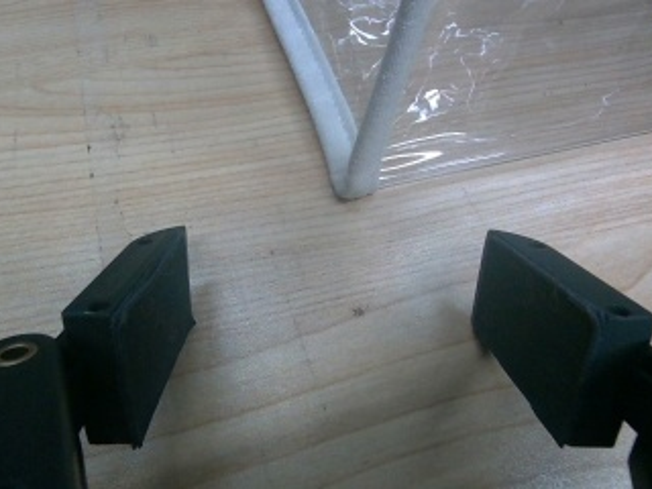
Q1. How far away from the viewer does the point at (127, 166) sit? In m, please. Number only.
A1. 0.123

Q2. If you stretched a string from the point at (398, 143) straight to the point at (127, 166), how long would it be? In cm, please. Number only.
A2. 8.0

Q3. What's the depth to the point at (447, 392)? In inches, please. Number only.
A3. 4.0

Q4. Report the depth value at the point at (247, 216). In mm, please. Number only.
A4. 118

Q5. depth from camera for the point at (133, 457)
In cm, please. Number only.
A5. 9.0

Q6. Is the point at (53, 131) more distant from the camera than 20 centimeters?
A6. no

